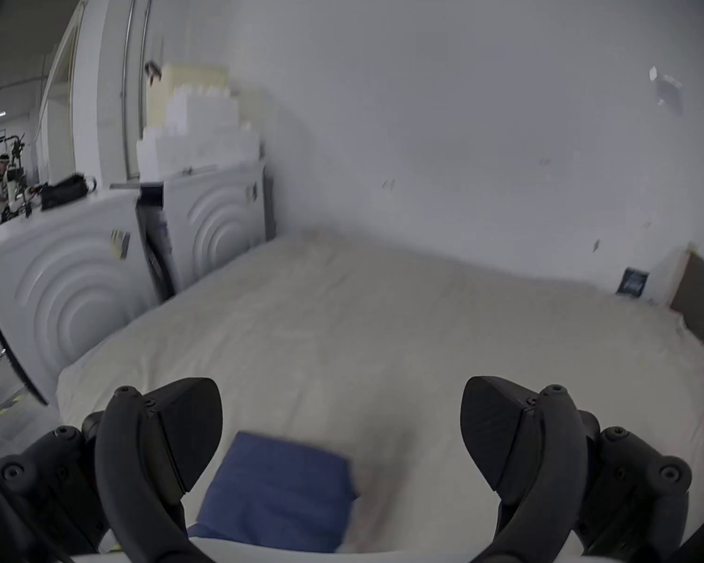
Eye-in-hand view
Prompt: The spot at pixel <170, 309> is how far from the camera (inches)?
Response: 26.1 in

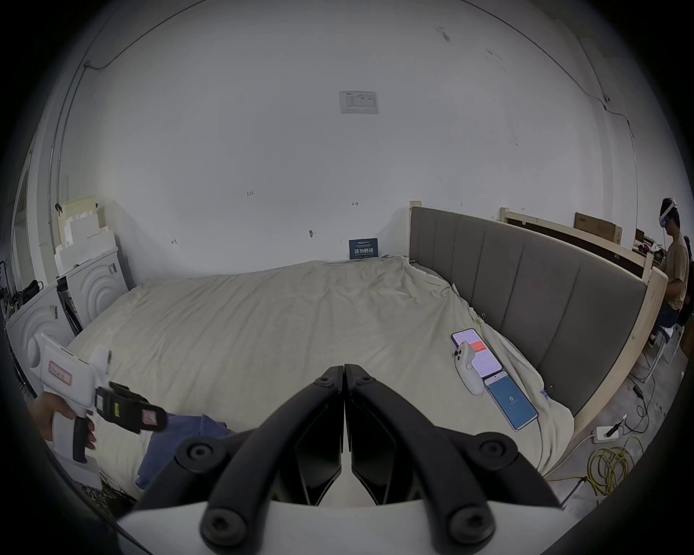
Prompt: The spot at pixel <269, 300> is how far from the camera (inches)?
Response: 31.1 in

